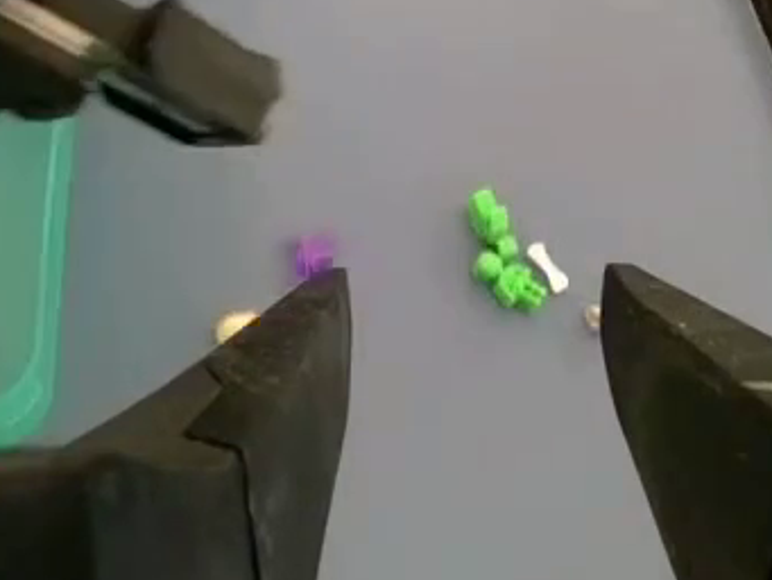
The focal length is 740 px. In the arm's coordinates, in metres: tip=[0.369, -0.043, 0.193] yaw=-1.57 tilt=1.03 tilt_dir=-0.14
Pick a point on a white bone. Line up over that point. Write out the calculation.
White bone: at (537, 257)
Going straight down, the gripper lands at: (302, 569)
Gap right in the picture ≈ 0.100 m
Gap up in the picture ≈ 0.138 m
Picture right, in the arm's axes = (cos(yaw), sin(yaw)) = (cos(-1.57), sin(-1.57)) = (0.001, -1.000)
Picture up, in the arm's axes = (-sin(yaw), cos(yaw)) = (1.000, 0.001)
Move = gap right · picture right + gap up · picture up = 0.100 · (0.001, -1.000) + 0.138 · (1.000, 0.001) = (0.138, -0.100) m
Target = tip + move = (0.369, -0.043) + (0.138, -0.100) = (0.507, -0.143) m
Length of the move = √(0.138² + (-0.100)²) = 0.170 m
Already lined up (within 0.02 m)? 0.170 ≥ 0.02, so no
